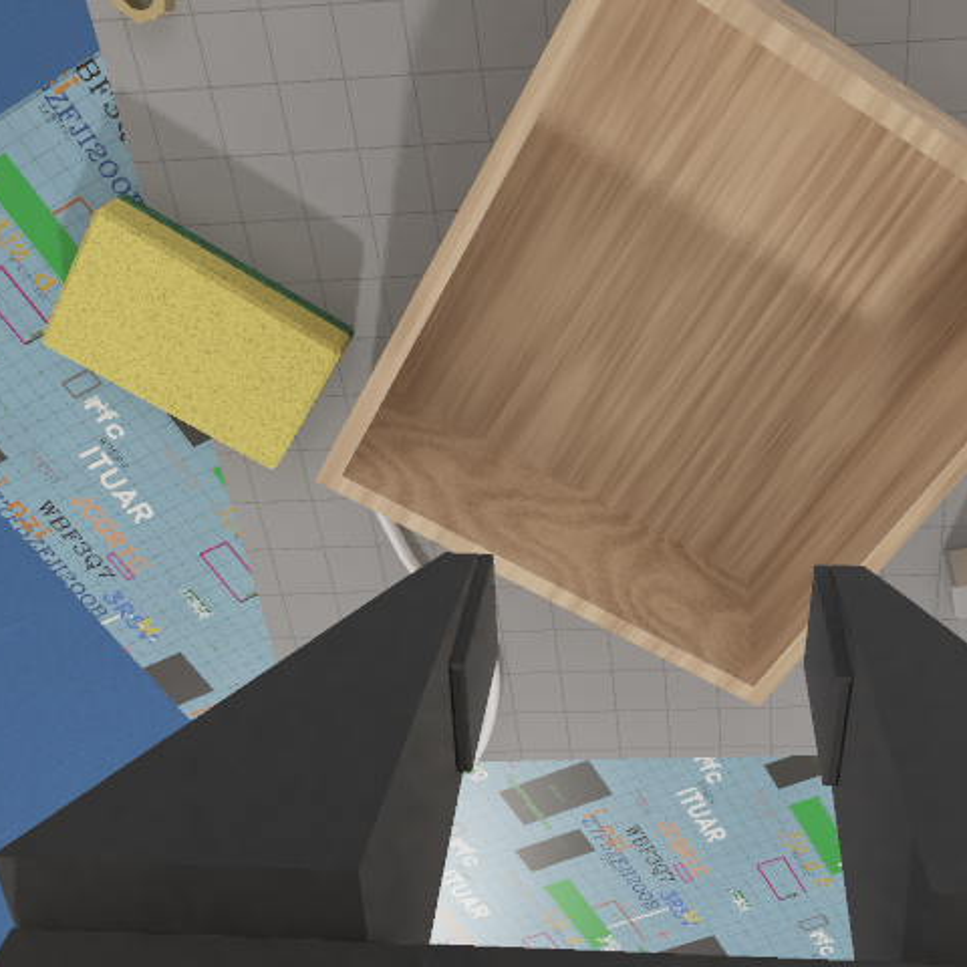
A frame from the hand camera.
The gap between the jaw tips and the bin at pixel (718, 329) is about 13.0 inches.
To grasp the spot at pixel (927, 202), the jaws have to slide right.
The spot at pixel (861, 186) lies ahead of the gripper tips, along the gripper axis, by 12.5 inches.
